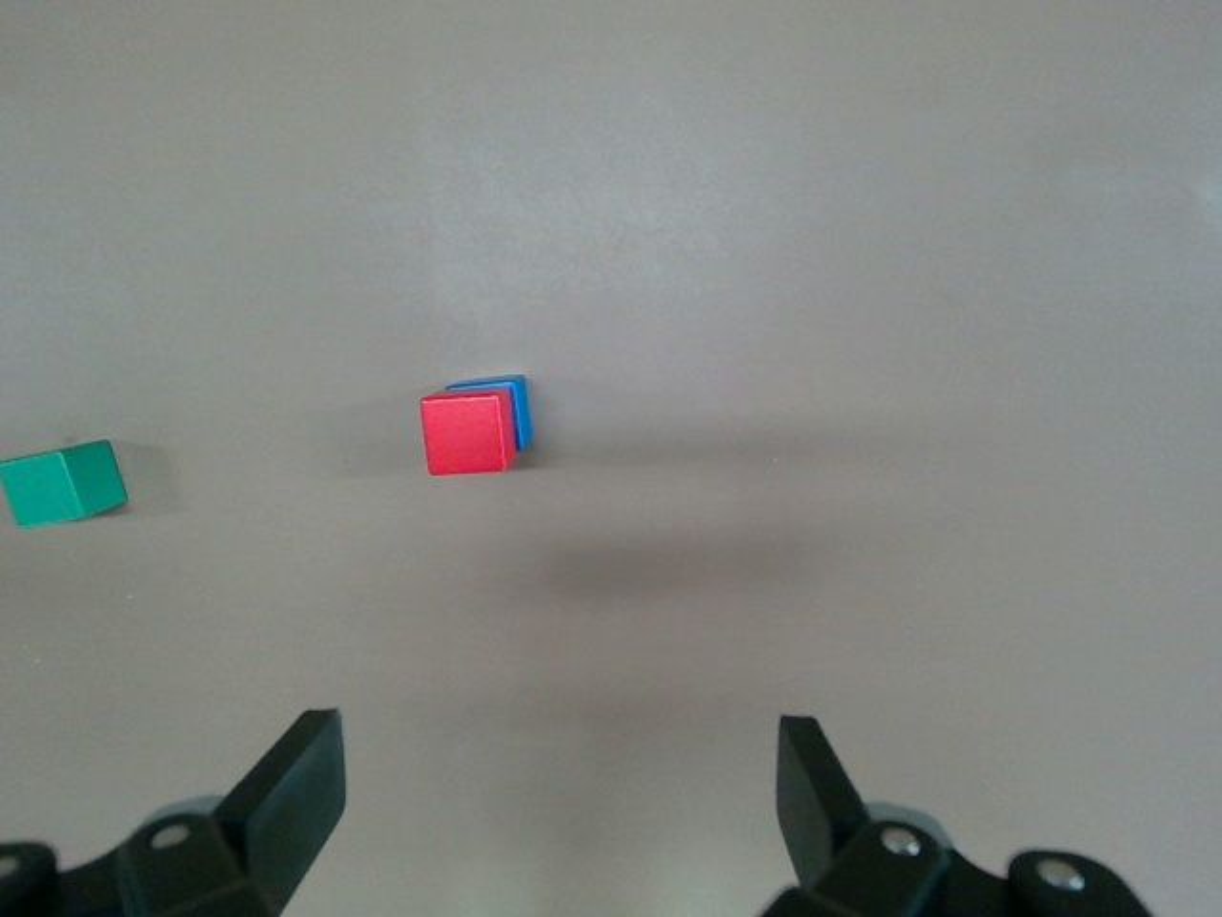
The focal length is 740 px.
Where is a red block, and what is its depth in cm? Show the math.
Location: (468, 425)
Edges: (424, 435), (512, 428)
Span in pixels = √((512 - 424)² + (435 - 428)²) = 88 px
Actual span ≈ 5.3 cm
Depth = focal length × actual span / span in pixels = 740 × 5.3 / 88 = 44.6 cm
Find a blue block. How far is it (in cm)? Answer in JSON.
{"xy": [516, 383], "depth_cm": 51.6}
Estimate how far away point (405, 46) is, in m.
0.502
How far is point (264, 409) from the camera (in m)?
0.551
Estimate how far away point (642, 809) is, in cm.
61.1
